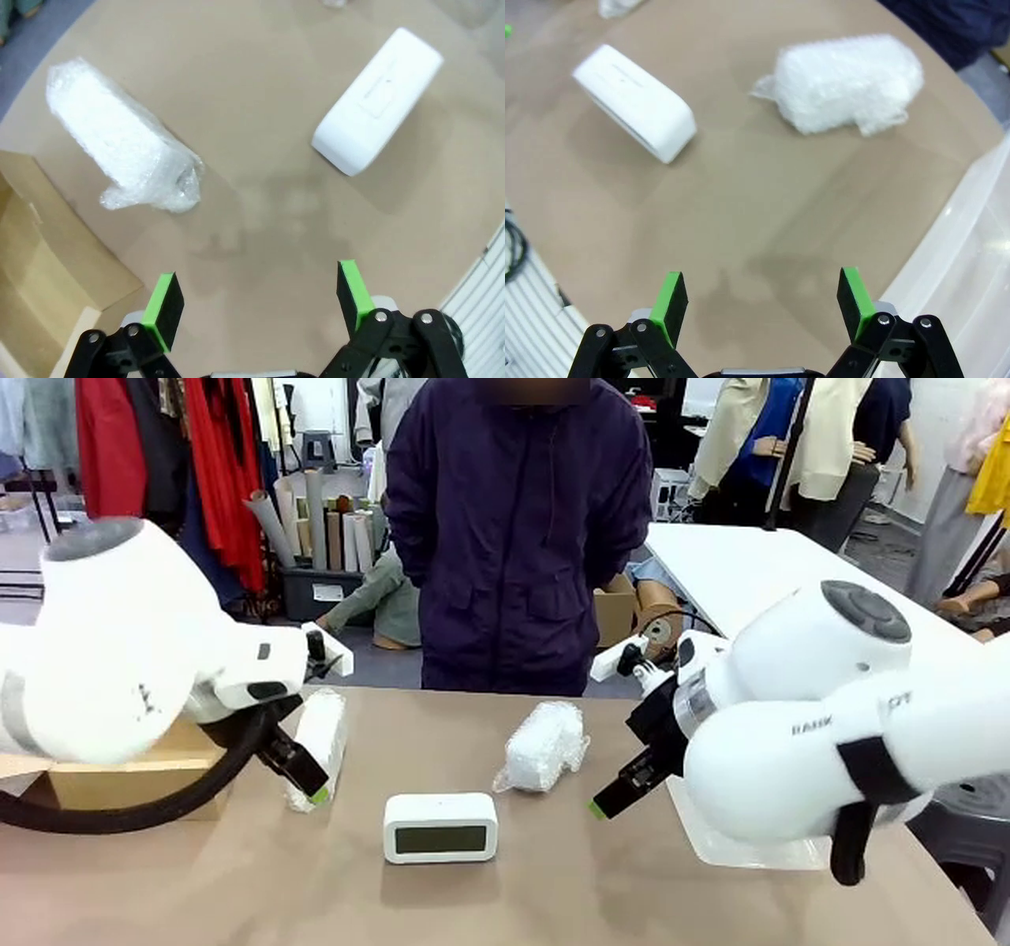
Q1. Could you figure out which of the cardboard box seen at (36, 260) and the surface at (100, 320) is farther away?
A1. the cardboard box seen at (36, 260)

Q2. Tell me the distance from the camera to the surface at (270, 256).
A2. 27.2 centimetres

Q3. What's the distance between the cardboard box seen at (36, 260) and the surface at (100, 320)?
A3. 18.6 centimetres

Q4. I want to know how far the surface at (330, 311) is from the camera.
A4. 26.5 centimetres

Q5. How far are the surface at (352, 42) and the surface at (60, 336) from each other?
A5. 51.5 centimetres

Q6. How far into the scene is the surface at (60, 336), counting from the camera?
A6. 29.0 centimetres

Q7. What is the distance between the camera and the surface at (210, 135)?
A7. 27.9 centimetres

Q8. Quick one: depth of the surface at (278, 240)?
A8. 27.1 centimetres

